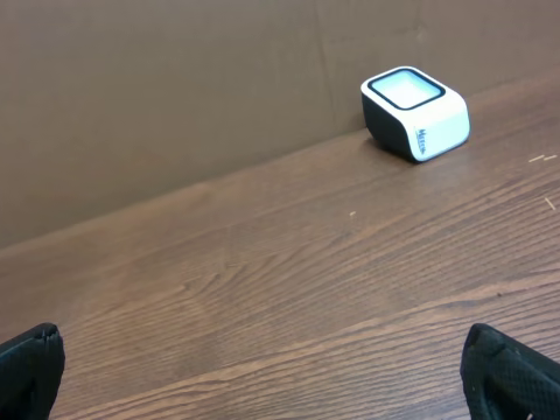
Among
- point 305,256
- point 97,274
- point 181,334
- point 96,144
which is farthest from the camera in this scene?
point 96,144

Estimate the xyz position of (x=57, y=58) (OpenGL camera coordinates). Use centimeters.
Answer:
(-32.2, 21.9, -52.6)

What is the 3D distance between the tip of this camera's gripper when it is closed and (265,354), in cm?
22.3

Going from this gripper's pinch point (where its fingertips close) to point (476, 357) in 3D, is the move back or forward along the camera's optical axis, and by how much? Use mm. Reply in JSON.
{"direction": "back", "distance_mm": 19}

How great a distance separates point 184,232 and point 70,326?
0.570ft

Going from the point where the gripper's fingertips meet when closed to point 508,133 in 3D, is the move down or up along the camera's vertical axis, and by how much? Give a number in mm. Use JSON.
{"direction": "up", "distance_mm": 130}

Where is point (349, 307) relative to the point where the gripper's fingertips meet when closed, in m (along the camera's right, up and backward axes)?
(0.065, -0.047, -0.226)

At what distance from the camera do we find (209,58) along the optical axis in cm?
55.4

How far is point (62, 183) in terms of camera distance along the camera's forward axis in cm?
61.5

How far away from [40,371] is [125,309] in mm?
345

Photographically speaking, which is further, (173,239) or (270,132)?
(270,132)

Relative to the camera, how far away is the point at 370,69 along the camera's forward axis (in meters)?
0.59

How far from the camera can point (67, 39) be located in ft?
1.69

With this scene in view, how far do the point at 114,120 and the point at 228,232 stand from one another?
278 mm

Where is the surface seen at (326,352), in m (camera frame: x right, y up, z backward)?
(0.034, -0.108, -0.289)

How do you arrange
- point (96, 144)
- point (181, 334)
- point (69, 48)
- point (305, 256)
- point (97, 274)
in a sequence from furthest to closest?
point (96, 144) → point (69, 48) → point (97, 274) → point (305, 256) → point (181, 334)

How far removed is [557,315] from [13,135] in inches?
27.74

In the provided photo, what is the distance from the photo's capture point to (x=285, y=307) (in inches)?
13.32

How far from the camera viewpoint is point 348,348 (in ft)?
0.94

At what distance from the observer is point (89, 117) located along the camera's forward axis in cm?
57.0

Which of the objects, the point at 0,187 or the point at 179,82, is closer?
the point at 179,82

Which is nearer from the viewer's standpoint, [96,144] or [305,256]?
[305,256]

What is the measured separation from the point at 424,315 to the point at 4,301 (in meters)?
0.51

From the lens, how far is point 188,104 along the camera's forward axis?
58.2 cm

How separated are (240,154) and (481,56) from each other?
407 mm

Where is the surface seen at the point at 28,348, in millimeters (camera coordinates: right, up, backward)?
(-51, -28, -74)

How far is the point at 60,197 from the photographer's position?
62.6cm
